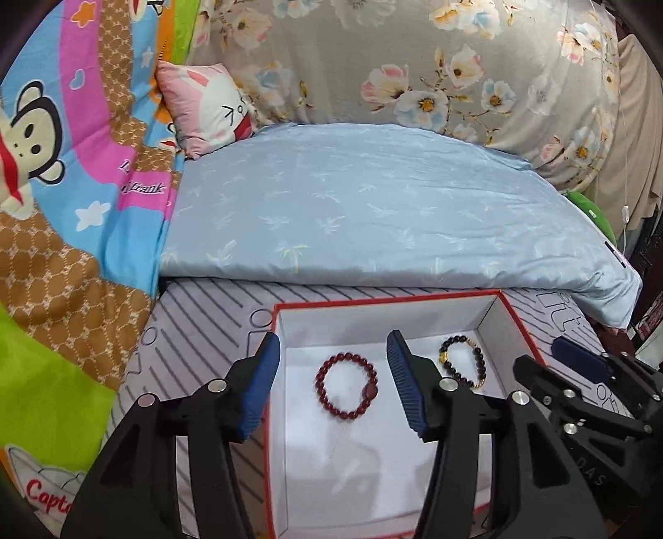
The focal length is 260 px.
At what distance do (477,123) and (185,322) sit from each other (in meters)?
1.163

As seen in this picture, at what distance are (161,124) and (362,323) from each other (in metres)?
0.712

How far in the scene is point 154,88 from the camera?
45.1 centimetres

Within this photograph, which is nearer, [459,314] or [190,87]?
[459,314]

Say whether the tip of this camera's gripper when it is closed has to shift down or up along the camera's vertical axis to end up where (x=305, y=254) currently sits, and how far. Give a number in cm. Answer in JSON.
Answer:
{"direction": "up", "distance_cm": 5.3}

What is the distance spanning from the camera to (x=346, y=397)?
205 millimetres

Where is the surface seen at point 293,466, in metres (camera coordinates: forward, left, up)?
(0.155, 0.030, -0.154)

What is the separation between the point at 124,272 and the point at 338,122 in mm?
908

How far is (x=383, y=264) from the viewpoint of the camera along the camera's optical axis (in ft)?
0.969

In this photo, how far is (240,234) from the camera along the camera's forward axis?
32.7cm

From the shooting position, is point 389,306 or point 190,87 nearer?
point 389,306

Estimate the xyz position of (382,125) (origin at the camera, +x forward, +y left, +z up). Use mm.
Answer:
(875, -200, 566)

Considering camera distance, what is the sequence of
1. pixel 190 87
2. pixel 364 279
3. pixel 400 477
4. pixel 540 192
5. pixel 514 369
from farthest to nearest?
1. pixel 540 192
2. pixel 190 87
3. pixel 364 279
4. pixel 400 477
5. pixel 514 369

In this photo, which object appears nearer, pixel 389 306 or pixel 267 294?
pixel 389 306

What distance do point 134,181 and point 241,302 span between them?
34.2cm

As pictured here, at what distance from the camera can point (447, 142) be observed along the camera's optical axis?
0.833 metres

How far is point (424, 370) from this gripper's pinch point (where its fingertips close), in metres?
0.057

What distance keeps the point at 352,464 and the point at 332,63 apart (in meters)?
1.036

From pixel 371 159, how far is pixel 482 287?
1.449ft

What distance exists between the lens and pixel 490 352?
23.4cm

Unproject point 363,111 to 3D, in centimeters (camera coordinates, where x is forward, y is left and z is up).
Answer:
(84.6, -12.3, 61.2)

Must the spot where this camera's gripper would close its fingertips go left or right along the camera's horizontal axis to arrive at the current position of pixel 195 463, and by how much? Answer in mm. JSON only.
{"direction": "left", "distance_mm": 33}

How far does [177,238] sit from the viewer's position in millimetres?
316

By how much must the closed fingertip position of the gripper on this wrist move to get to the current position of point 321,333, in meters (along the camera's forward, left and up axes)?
(0.102, 0.010, -0.025)

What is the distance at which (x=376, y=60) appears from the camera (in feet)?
2.204

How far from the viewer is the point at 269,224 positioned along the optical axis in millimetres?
346

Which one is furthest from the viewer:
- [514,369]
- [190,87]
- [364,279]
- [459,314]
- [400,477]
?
[190,87]
